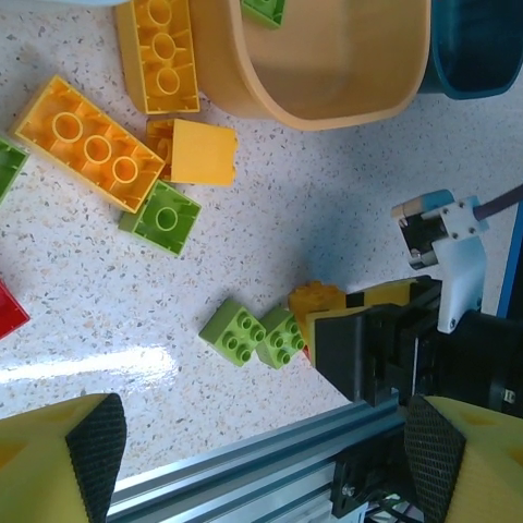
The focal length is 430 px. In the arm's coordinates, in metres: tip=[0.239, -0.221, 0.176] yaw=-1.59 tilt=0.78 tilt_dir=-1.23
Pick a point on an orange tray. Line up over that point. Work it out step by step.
Orange tray: at (347, 98)
Spot straight below the gripper: (45, 275)
Error right in the picture ~ 0.197 m
Error up in the picture ~ 0.100 m
Picture right, in the arm's axes = (cos(yaw), sin(yaw)) = (cos(-1.59), sin(-1.59)) = (-0.019, -1.000)
Picture up, in the arm's axes = (-sin(yaw), cos(yaw)) = (1.000, -0.019)
Move = error right * picture right + error up * picture up = 0.197 * (-0.019, -1.000) + 0.100 * (1.000, -0.019) = (0.096, -0.199) m
New position = tip + move = (0.239, -0.221) + (0.096, -0.199) = (0.335, -0.420) m
Length of the move = sqrt(0.096**2 + (-0.199)**2) = 0.221 m
Lined up to begin with (within 0.02 m)? 0.221 >= 0.02, so no
